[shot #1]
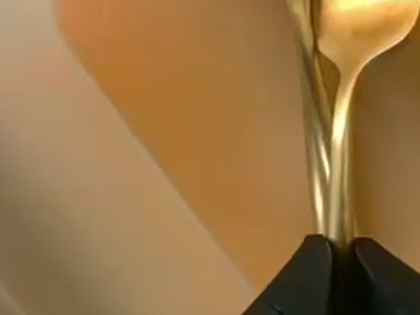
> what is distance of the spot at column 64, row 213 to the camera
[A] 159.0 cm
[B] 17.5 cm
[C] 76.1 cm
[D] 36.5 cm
[B]
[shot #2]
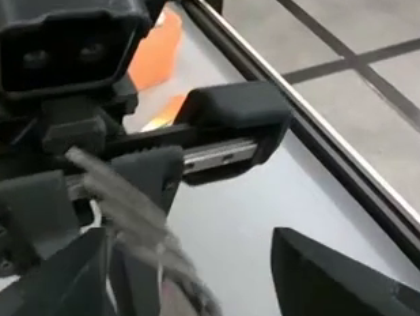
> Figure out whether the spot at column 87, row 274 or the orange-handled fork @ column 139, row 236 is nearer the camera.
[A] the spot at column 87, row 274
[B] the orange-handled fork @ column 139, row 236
[A]
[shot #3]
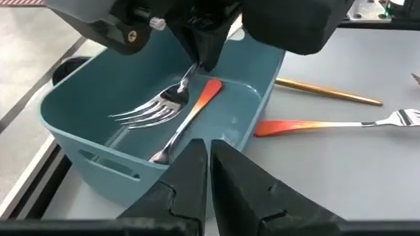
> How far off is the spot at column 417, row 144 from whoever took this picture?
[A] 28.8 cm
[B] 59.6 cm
[A]
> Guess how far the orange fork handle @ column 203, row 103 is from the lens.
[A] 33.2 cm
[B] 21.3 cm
[A]
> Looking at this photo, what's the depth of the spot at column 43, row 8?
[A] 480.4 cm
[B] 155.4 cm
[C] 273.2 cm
[C]
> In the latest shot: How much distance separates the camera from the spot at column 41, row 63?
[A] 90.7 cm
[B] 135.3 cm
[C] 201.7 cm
[C]
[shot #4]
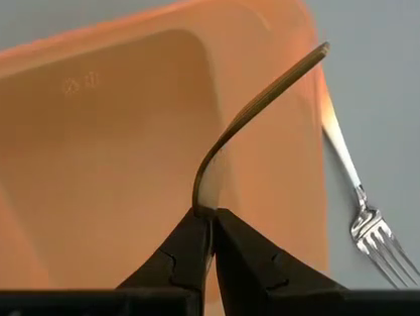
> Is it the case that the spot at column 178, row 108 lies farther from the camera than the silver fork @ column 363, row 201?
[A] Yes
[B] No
[B]
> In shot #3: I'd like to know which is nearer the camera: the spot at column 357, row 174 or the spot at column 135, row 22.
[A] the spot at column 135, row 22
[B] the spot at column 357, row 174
[A]
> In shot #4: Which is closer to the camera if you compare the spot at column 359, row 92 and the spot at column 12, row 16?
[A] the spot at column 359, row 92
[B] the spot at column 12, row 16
[B]
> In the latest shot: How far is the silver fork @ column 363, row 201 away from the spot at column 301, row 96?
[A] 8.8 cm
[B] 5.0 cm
[A]
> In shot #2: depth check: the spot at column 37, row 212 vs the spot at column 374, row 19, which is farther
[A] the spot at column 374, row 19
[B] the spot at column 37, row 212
[A]
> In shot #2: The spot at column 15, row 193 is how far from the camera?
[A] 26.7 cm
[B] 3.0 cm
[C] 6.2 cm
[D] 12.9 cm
[D]
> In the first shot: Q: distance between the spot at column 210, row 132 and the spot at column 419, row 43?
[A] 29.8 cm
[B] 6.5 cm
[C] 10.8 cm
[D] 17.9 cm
[B]
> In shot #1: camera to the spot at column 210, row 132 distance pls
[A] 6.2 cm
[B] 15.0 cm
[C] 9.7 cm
[B]
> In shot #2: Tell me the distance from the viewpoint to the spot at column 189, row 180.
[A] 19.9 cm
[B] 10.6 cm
[A]
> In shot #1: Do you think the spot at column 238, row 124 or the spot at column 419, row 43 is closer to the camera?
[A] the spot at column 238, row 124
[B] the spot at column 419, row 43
[B]
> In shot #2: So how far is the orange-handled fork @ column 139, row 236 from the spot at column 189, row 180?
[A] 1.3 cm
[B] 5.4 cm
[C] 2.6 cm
[B]
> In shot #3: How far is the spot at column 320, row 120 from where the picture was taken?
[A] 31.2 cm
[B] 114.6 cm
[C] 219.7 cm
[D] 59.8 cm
[A]
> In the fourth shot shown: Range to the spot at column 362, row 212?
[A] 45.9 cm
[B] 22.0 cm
[B]
